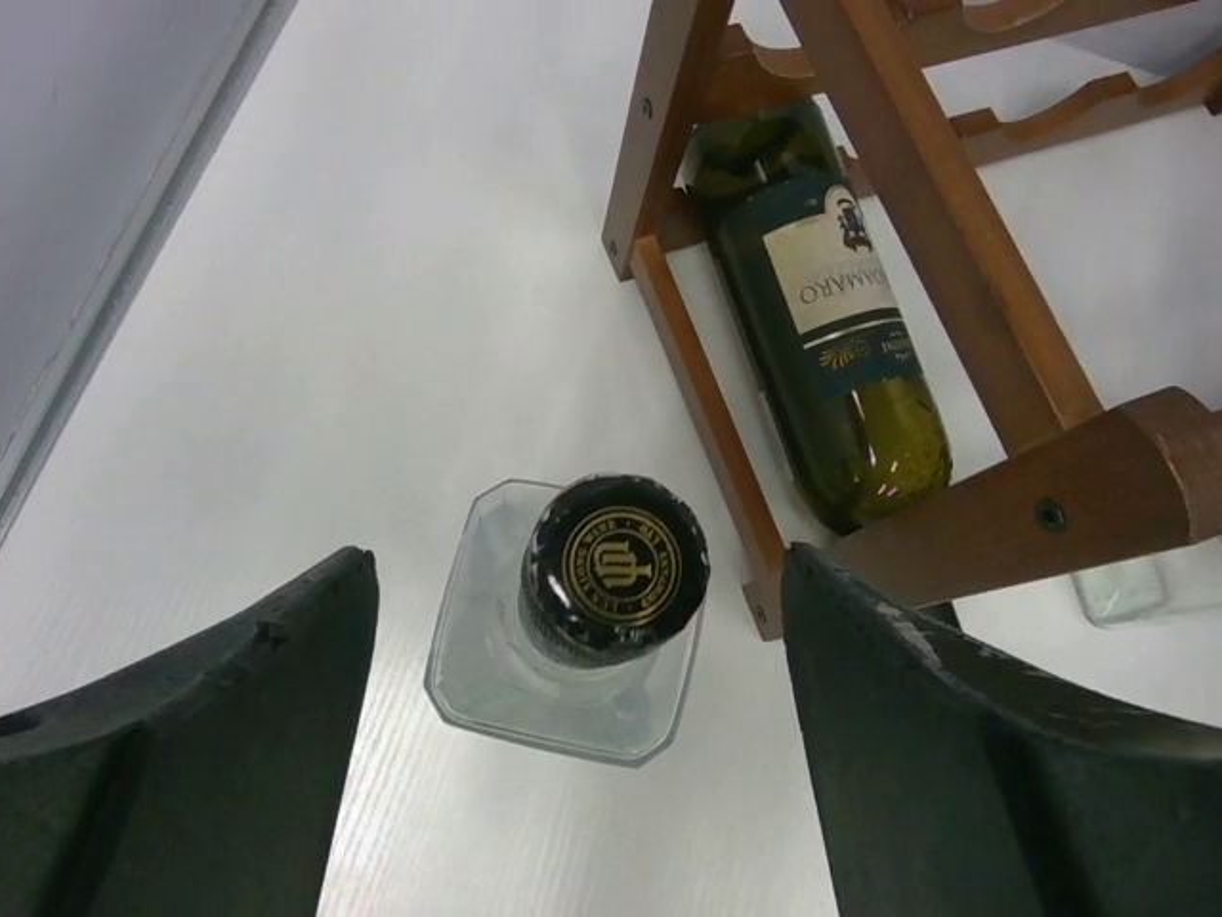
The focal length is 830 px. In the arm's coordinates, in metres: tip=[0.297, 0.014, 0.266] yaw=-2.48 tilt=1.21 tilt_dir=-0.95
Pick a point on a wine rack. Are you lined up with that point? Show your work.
Wine rack: at (1117, 486)
Going straight down, the gripper lands at: (576, 564)
Gap right in the image ≈ 0.110 m
Gap up in the image ≈ 0.017 m
Image right, in the arm's axes = (cos(yaw), sin(yaw)) = (cos(-2.48), sin(-2.48)) = (-0.789, -0.614)
Image up, in the arm's axes = (-sin(yaw), cos(yaw)) = (0.614, -0.789)
Move = gap right × image right + gap up × image up = 0.110 × (-0.789, -0.614) + 0.017 × (0.614, -0.789) = (-0.076, -0.081) m
New position = tip + move = (0.297, 0.014) + (-0.076, -0.081) = (0.221, -0.067) m
Distance to move = √((-0.076)² + (-0.081)²) = 0.111 m
Lined up (within 0.02 m)? 0.111 ≥ 0.02, so no
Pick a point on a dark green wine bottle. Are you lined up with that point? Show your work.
Dark green wine bottle: at (768, 186)
Going straight down, the gripper lands at: (576, 564)
Gap right in the image ≈ 0.104 m
Gap up in the image ≈ 0.210 m
Image right, in the arm's axes = (cos(yaw), sin(yaw)) = (cos(-2.48), sin(-2.48)) = (-0.789, -0.614)
Image up, in the arm's axes = (-sin(yaw), cos(yaw)) = (0.614, -0.789)
Move = gap right × image right + gap up × image up = 0.104 × (-0.789, -0.614) + 0.210 × (0.614, -0.789) = (0.047, -0.230) m
New position = tip + move = (0.297, 0.014) + (0.047, -0.230) = (0.344, -0.216) m
Distance to move = √(0.047² + (-0.230)²) = 0.235 m
Lined up (within 0.02 m)? 0.235 ≥ 0.02, so no
